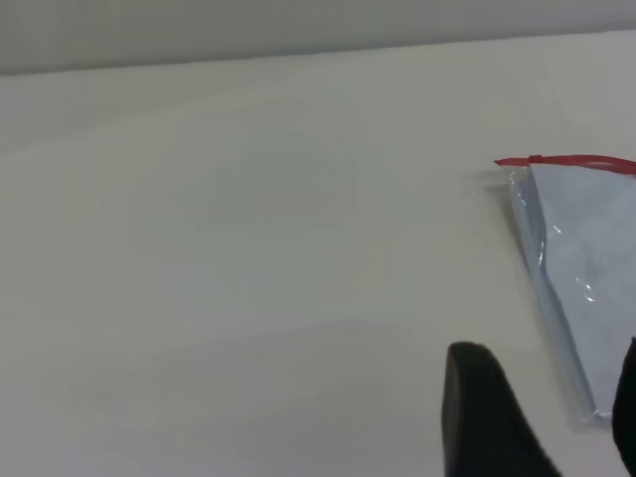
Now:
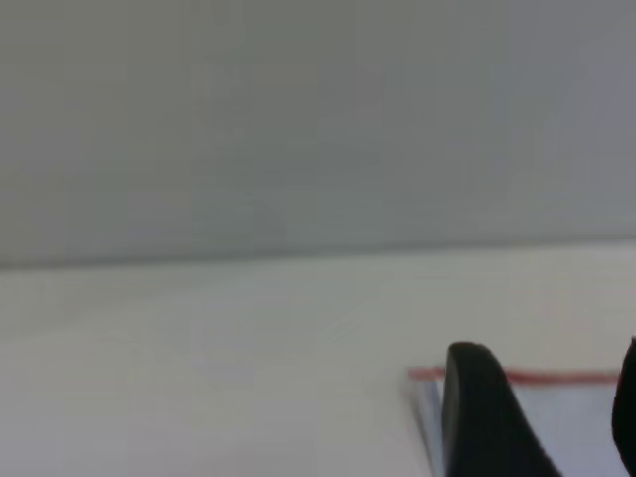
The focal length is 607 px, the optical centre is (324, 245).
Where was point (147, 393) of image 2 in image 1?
[203, 186]
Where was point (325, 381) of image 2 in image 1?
[398, 173]
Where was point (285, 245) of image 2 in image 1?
[347, 35]
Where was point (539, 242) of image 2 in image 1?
out of view
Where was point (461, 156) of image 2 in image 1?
out of view
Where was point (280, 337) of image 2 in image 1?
[346, 130]
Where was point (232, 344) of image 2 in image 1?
[292, 138]
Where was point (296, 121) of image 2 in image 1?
out of view
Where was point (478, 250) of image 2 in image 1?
[577, 34]
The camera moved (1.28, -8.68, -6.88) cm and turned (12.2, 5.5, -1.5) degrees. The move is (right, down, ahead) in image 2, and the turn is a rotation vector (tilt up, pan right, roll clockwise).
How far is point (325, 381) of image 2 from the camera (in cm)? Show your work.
In image 1: (398, 173)
Lens distortion: small
Without the rotation = (398, 173) rotated by (-12.2, -5.5, 1.5) degrees = (339, 304)
Disparity in y = 304 - 381 = -77 px
Pixels from centre = 304 - 245 = 59 px
Depth = (focal length * move down - pixels from centre * move ahead) / disparity = (607 * (-8.68) - 59 * (-6.88)) / (-77) = (-5268.76 - (-405.92)) / (-77) = -4862.84 / (-77) = 63.2 cm
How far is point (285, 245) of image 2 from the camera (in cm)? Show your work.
In image 1: (347, 35)
Lens distortion: small
Without the rotation = (347, 35) rotated by (-12.2, -5.5, 1.5) degrees = (292, 172)
Disparity in y = 172 - 245 = -73 px
Pixels from centre = 172 - 245 = -73 px
Depth = (focal length * move down - pixels from centre * move ahead) / disparity = (607 * (-8.68) - (-73) * (-6.88)) / (-73) = (-5268.76 - 502.24) / (-73) = -5771 / (-73) = 79.1 cm
